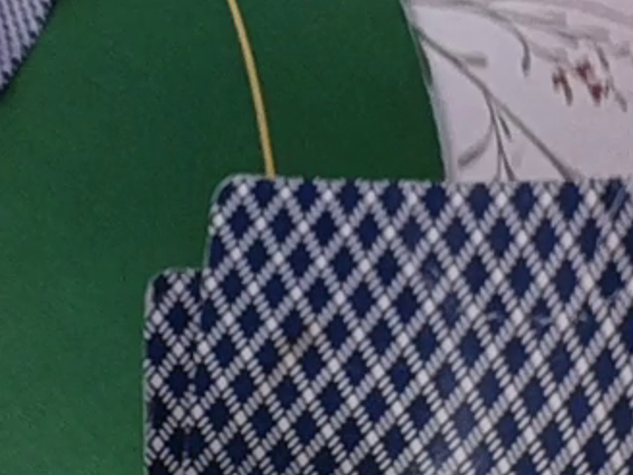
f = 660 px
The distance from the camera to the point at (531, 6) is 13.3 cm.
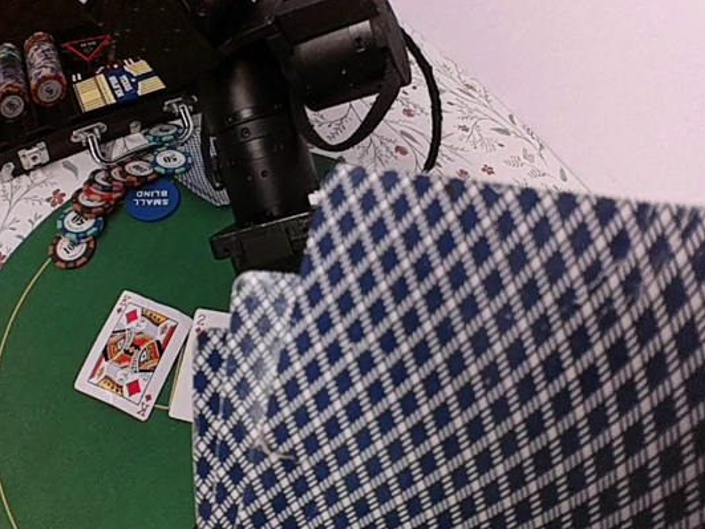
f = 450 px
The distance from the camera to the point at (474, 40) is 59.1 cm.
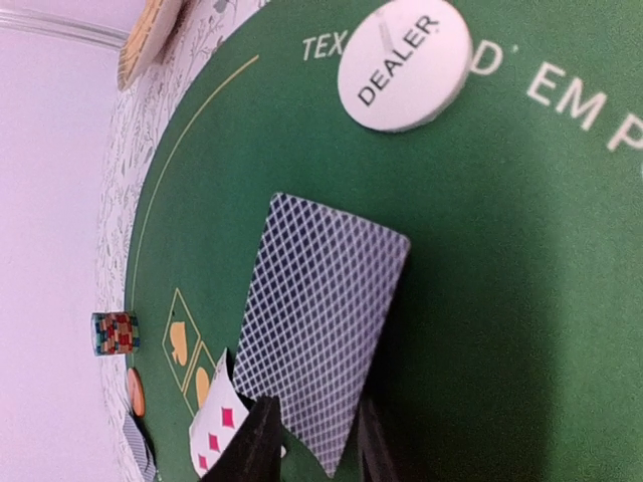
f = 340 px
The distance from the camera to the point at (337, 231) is 9.6 cm.
